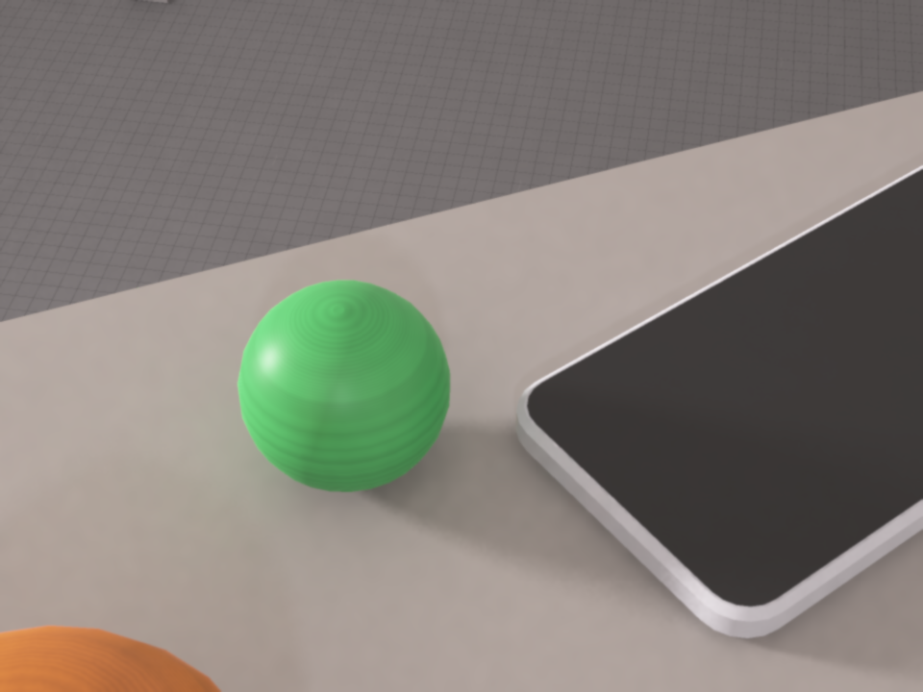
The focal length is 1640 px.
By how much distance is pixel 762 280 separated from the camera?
0.346 m

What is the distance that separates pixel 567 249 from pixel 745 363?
0.055 metres

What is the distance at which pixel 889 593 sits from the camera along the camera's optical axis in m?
0.299

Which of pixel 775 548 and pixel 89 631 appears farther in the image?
pixel 775 548

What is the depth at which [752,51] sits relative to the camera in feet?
7.228

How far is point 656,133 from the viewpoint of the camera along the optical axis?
208.0cm

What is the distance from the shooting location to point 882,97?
2.130 m

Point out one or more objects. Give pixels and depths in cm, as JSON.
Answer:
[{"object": "ball", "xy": [344, 385], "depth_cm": 28.9}]

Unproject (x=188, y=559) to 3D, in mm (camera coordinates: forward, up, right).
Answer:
(305, -40, -51)

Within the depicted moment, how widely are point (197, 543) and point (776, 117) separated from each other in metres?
1.879

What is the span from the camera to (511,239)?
367mm

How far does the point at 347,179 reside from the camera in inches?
79.51

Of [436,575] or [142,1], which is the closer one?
[436,575]

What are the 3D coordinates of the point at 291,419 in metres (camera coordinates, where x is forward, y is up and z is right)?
(0.292, -0.013, -0.030)

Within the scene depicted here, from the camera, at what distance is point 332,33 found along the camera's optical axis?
2239 mm

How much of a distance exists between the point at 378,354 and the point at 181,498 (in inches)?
2.12

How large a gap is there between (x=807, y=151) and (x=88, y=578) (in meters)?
0.195

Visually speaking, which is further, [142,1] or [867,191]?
[142,1]
